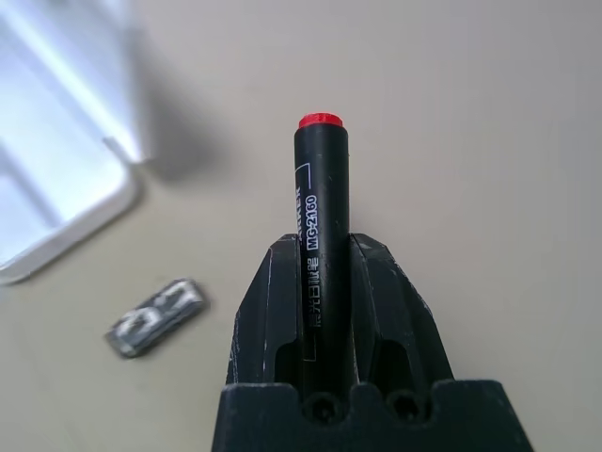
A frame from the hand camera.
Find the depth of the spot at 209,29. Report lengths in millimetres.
About 240 millimetres.
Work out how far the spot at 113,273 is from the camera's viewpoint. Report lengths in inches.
7.3 inches or so.
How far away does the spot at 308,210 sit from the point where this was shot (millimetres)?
About 117 millimetres.
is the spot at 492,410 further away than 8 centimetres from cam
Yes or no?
No.
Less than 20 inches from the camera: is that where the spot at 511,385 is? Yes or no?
Yes.
